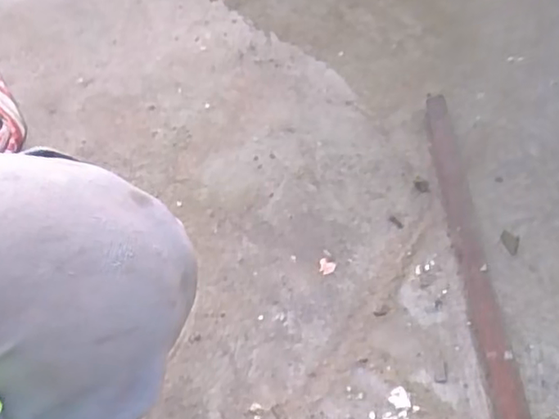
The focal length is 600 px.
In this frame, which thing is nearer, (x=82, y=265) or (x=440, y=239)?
(x=82, y=265)

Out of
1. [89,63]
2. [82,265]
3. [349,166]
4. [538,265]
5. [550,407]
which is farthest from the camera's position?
[89,63]

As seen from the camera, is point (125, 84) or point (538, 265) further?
point (125, 84)

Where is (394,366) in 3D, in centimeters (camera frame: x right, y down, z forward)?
(12.7, 17.3, 66.1)

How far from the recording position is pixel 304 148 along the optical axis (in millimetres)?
892

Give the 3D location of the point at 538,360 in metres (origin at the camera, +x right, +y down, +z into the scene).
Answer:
(0.291, 0.169, 0.666)

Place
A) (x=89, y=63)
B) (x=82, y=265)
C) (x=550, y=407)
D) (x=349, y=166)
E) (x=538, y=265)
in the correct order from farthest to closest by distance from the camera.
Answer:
1. (x=89, y=63)
2. (x=349, y=166)
3. (x=538, y=265)
4. (x=550, y=407)
5. (x=82, y=265)

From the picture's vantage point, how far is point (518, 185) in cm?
83.7

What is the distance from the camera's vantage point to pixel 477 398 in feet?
2.091

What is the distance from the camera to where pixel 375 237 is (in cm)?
77.5

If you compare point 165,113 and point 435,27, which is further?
point 435,27

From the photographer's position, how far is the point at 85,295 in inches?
9.50

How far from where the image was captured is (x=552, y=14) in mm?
1104

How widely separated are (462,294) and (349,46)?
51.2 cm

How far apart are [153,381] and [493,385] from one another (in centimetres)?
47.4

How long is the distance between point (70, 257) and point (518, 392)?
51.7 centimetres

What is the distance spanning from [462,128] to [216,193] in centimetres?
38.8

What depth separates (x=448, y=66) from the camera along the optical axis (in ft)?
3.293

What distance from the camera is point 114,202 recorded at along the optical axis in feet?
0.867

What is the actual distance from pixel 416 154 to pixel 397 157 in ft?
0.096

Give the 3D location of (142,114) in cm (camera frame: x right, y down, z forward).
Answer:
(-19.8, -13.7, 89.0)

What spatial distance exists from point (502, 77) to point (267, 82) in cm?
38.8

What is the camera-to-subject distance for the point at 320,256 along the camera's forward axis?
753mm
